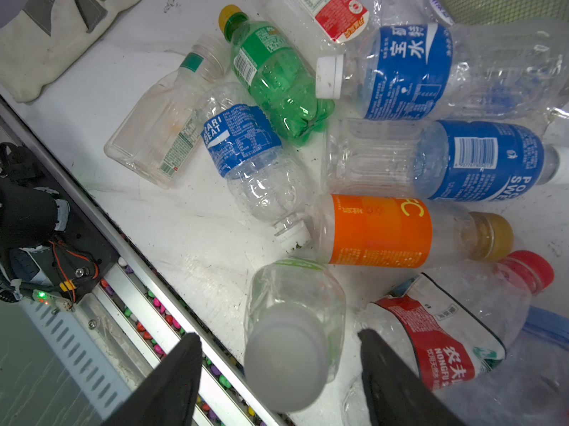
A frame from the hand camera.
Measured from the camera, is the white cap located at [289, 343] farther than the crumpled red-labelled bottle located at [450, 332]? No
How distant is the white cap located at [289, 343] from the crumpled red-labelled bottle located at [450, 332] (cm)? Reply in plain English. It's about 16.7 cm.
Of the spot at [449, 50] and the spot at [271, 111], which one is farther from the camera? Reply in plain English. The spot at [271, 111] is more distant.
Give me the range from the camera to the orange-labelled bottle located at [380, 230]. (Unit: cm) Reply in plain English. Close to 18.9 cm.
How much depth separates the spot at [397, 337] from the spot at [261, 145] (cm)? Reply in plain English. Around 2.9 cm deeper.
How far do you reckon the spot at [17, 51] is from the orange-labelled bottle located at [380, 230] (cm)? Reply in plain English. That's roughly 51.1 cm.
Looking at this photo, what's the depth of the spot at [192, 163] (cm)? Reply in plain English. The spot at [192, 163] sits about 27.9 cm away.
